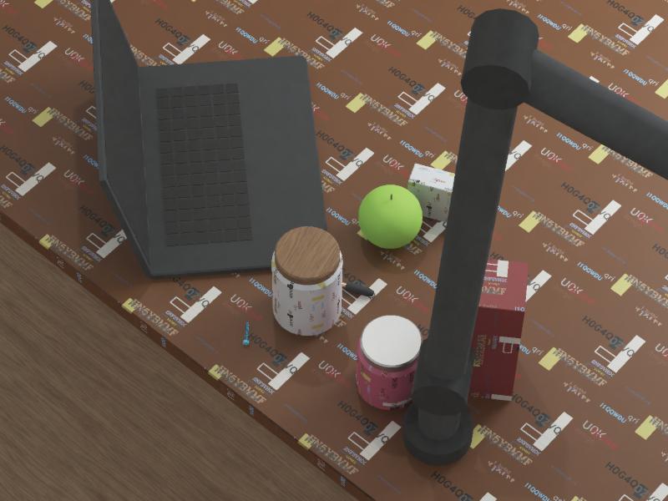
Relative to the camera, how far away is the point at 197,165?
2.862 m

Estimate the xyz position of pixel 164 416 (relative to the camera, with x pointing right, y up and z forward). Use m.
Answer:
(-0.281, -0.274, 3.570)

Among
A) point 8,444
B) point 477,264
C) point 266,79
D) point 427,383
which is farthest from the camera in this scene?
point 8,444

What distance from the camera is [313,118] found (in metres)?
2.914

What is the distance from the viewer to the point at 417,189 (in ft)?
9.155

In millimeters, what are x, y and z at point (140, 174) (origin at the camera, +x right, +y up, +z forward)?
(-252, 99, 2817)

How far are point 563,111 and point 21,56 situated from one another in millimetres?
1143

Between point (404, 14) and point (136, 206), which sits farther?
point (404, 14)

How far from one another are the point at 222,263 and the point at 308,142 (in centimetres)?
22.6

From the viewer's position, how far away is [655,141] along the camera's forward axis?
6.809 feet

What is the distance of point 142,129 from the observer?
9.495 feet

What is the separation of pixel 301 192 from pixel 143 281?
0.798 ft

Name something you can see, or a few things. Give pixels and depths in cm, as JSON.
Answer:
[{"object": "laptop", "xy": [204, 155], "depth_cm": 287.2}, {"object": "jar", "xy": [306, 280], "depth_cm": 262.4}]

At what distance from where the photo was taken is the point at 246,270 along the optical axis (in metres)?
2.774

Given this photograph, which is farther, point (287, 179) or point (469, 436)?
point (287, 179)

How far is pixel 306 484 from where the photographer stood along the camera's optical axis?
349.9 centimetres

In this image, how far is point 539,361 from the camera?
2708mm

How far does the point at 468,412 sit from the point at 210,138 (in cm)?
54.7
